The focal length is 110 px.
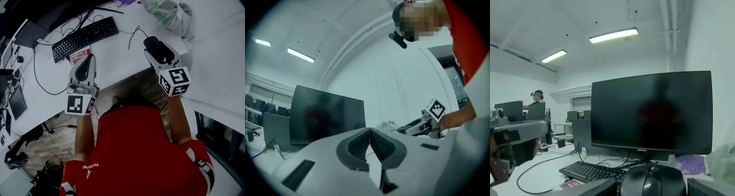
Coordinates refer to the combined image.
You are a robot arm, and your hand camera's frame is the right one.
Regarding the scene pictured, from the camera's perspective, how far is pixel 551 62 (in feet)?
17.834

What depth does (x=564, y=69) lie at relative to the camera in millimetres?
5485

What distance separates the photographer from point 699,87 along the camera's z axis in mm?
391

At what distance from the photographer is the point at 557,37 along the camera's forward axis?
3.809 meters

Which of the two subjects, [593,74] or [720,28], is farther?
[593,74]

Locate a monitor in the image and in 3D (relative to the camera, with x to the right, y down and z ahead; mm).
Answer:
(651, 114), at (171, 69, 488)

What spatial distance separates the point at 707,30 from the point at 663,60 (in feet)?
8.501

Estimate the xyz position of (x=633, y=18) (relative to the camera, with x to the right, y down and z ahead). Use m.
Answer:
(0.410, -2.063, 2.733)

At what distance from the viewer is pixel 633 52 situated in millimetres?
3874

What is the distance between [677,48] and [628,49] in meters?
1.616

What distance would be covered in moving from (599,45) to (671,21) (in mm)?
2546

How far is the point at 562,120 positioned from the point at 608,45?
396.9 centimetres

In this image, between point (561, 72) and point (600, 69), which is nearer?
point (600, 69)

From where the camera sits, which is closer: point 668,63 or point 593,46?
point 668,63

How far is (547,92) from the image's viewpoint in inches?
215.30

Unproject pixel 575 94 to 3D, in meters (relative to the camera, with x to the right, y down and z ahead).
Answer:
(-1.623, -0.190, 5.329)

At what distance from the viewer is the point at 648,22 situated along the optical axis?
2749 mm

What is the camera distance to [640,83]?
1.780 feet
